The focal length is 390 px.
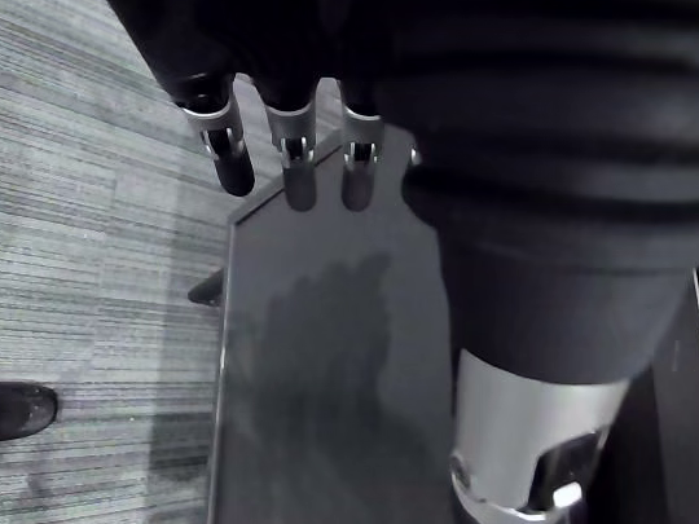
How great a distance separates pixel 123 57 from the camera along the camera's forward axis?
62.0 cm

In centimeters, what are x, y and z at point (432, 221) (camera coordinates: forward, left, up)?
(6.5, -1.4, 0.7)

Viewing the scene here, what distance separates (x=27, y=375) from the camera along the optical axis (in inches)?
19.98

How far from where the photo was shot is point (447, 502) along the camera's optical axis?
175 millimetres

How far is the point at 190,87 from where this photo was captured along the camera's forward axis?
0.119 m

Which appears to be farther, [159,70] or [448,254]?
[159,70]

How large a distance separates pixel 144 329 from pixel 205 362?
0.101 meters

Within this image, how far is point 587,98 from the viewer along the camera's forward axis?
0.145 ft

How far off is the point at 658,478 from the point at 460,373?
9.0 centimetres

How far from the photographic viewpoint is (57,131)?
0.561 meters

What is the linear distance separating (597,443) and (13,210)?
665 millimetres

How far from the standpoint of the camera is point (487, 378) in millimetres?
67

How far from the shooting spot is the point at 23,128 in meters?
0.540

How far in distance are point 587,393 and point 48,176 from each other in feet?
2.211

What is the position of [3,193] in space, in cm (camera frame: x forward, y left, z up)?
(52.0, 44.1, 8.8)

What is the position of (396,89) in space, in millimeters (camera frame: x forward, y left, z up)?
(58, -7, 26)

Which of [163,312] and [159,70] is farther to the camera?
[163,312]

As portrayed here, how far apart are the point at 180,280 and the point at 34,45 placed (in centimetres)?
37.8

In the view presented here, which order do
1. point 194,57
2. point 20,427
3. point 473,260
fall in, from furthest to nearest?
point 20,427, point 194,57, point 473,260

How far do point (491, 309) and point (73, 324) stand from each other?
617mm

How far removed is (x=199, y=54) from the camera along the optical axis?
90mm

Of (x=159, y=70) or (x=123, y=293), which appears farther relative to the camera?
(x=123, y=293)

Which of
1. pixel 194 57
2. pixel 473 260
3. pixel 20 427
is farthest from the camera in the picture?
pixel 20 427
